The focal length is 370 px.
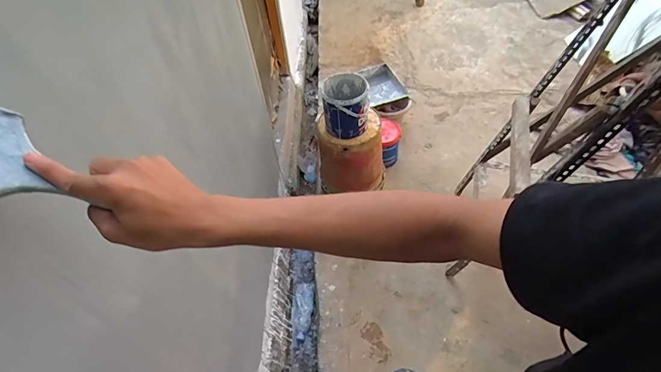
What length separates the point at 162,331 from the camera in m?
0.623

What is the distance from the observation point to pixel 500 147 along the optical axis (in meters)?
1.637

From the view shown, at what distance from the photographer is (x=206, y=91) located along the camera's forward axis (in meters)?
0.909

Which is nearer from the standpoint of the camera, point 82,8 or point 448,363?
point 82,8

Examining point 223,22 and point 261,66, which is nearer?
point 223,22

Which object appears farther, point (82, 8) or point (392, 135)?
point (392, 135)

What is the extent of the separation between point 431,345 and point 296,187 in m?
1.043

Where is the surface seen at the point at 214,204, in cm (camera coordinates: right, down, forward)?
(-10.6, 1.7, 34.3)

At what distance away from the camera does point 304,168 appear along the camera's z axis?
220.5 cm

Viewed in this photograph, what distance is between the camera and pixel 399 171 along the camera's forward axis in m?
2.119

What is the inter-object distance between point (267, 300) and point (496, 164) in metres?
1.222

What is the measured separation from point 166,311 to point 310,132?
2.019m

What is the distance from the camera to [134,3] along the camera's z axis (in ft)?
2.012

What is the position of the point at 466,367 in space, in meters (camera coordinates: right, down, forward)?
(0.516, 0.689, 1.420)

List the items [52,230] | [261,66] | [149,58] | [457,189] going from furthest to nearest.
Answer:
[261,66] → [457,189] → [149,58] → [52,230]

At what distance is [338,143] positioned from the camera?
1545 mm

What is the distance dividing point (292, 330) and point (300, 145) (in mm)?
1108

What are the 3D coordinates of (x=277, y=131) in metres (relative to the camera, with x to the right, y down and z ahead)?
(-0.311, -0.318, 2.180)

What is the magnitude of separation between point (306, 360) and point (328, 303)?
0.253 m

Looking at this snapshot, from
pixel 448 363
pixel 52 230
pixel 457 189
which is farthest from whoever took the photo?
pixel 457 189

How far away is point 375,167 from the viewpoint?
1.680 meters

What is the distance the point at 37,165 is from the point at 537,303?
16.33 inches

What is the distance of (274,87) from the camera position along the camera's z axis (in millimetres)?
2329
